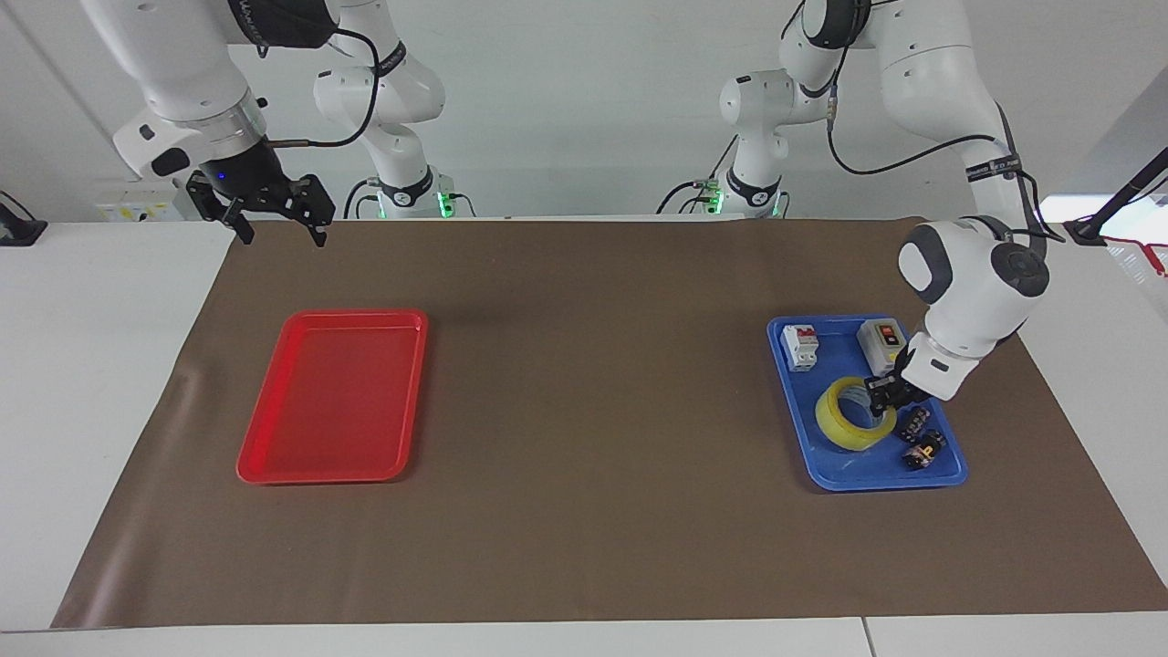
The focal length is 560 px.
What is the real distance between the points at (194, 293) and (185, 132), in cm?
71.7
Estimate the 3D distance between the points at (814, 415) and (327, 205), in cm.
80.2
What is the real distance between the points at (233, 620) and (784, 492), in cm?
82.9
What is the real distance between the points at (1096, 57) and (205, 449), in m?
2.47
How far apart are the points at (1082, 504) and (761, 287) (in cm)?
62.2
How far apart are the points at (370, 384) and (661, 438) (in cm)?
51.8
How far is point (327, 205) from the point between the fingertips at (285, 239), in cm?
10.4
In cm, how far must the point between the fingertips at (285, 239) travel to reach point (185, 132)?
20.9
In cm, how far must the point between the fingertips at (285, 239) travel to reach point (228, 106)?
21.8
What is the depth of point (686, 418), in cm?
97.1
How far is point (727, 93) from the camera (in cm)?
112.5
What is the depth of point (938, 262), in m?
0.71
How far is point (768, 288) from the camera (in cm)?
113.7
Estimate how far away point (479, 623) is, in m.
0.78
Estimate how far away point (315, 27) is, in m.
0.54
